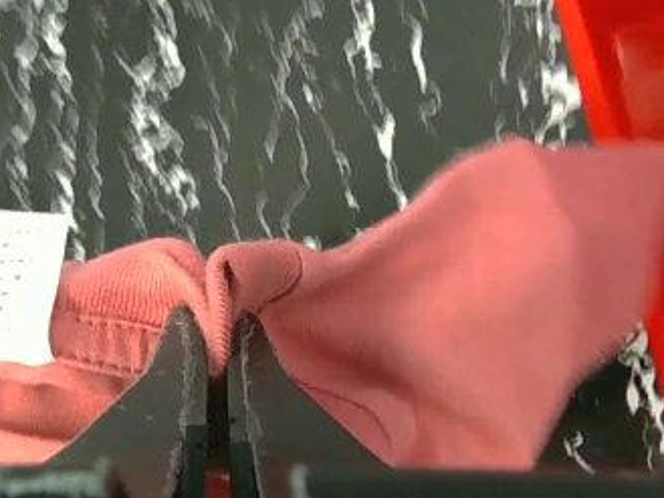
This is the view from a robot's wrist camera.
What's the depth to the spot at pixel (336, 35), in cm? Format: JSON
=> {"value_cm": 65.2}
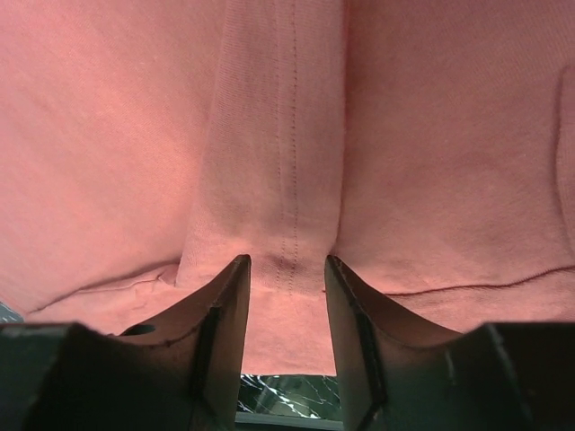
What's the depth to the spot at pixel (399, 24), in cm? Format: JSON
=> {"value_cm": 9.3}
